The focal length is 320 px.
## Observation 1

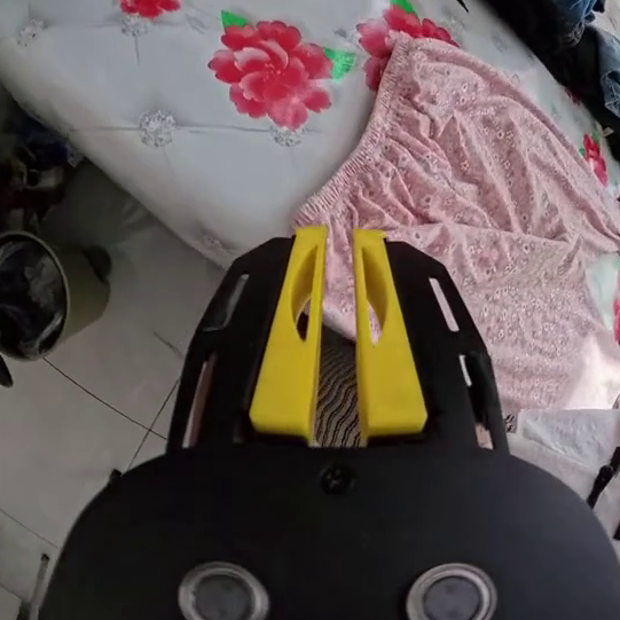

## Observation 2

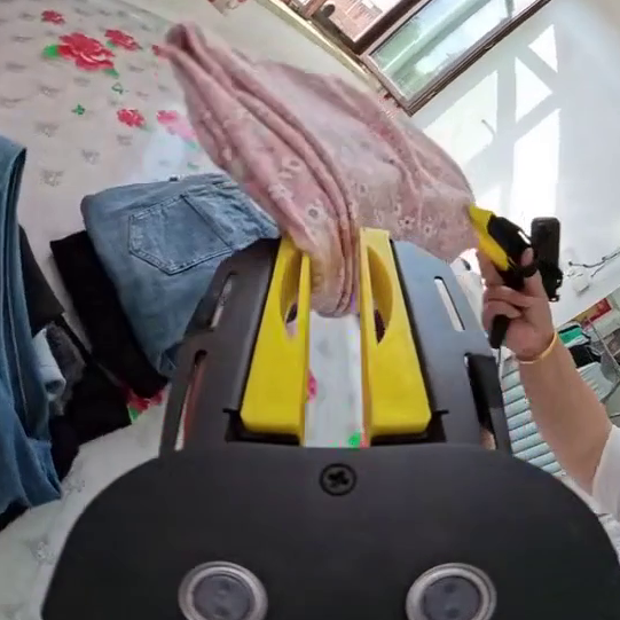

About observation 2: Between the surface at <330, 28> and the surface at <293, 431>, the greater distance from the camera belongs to the surface at <330, 28>.
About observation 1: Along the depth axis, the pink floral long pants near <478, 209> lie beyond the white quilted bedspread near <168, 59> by 10 centimetres.
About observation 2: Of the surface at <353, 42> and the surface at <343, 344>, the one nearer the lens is the surface at <343, 344>.
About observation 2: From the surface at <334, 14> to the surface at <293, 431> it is 226 centimetres.
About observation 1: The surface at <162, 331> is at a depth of 99 centimetres.
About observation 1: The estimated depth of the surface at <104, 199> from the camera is 86 centimetres.
